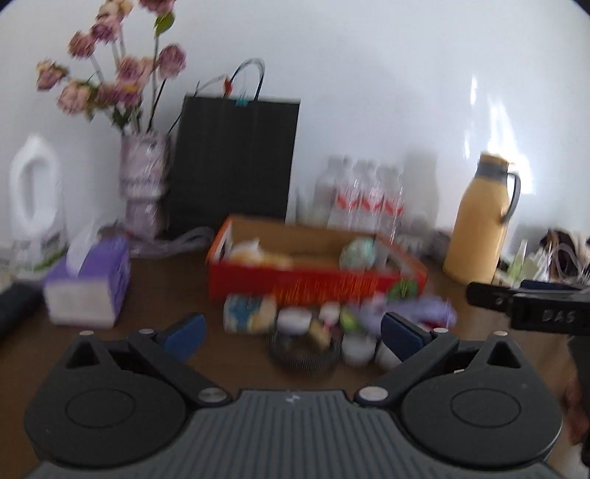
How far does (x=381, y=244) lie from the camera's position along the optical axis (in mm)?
552

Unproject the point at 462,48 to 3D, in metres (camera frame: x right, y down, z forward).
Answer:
(0.494, -0.583, 0.534)

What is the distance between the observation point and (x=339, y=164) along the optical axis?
62.9cm

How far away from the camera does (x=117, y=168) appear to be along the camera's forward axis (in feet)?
1.913

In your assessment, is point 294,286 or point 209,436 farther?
point 294,286

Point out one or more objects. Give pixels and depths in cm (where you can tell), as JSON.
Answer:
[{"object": "purple tissue box", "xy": [89, 284], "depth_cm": 24.4}, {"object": "orange cardboard box", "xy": [313, 282], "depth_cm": 35.8}, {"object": "purple cloth", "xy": [424, 308], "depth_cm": 32.7}, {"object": "flower vase", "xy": [144, 184], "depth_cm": 50.7}, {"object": "dark mesh bowl", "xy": [302, 356]}, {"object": "white jug", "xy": [35, 206]}]

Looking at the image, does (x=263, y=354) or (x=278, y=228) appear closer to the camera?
(x=263, y=354)

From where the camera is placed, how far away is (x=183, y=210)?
535 mm

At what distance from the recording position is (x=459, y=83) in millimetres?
575

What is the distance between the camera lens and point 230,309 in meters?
0.327

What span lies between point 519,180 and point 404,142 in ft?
1.022

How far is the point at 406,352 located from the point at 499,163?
58.9cm

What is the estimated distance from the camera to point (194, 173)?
0.517 meters

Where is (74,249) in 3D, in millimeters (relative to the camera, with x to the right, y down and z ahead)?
(-252, 3, 242)

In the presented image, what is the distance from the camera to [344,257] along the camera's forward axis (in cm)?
53.6

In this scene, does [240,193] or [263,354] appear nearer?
[263,354]

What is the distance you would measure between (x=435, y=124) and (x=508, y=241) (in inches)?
19.99

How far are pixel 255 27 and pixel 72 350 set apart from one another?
28.28 inches
